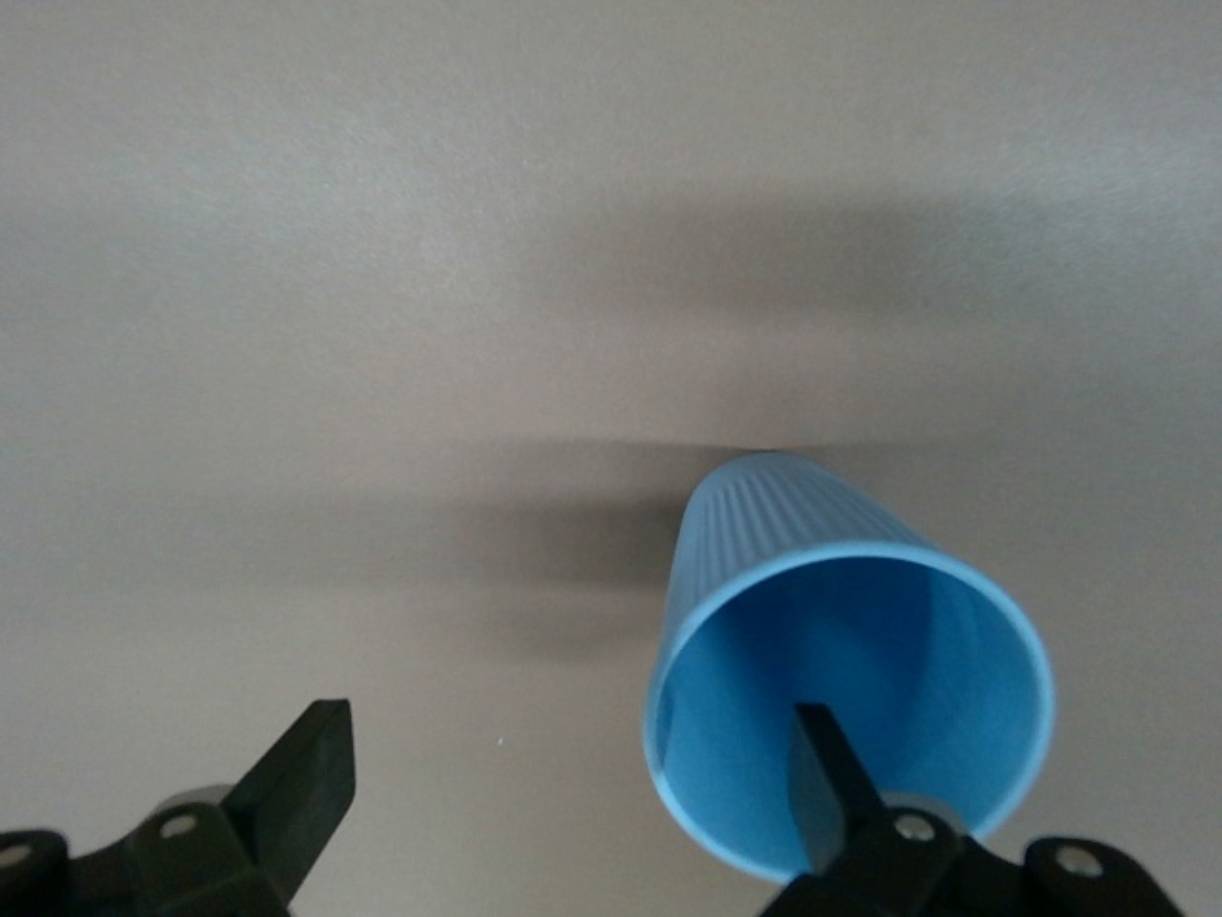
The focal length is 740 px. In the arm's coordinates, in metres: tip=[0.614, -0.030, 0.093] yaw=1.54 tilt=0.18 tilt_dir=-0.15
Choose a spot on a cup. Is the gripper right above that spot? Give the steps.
Cup: pixel (804, 597)
Where the gripper would land: (592, 575)
Offset right in the image ≈ 0.070 m
Offset up in the image ≈ -0.005 m
Image right, in the arm's axes = (cos(yaw), sin(yaw)) = (cos(1.54), sin(1.54)) = (0.031, 1.000)
Image up, in the arm's axes = (-sin(yaw), cos(yaw)) = (-1.000, 0.031)
Move = offset right · image right + offset up · image up = 0.070 · (0.031, 1.000) + (-0.005) · (-1.000, 0.031) = (0.007, 0.070) m
Goal = tip + move = (0.614, -0.030) + (0.007, 0.070) = (0.621, 0.040) m
Distance to move = √(0.007² + 0.070²) = 0.070 m
Lined up (within 0.02 m)? 0.070 ≥ 0.02, so no
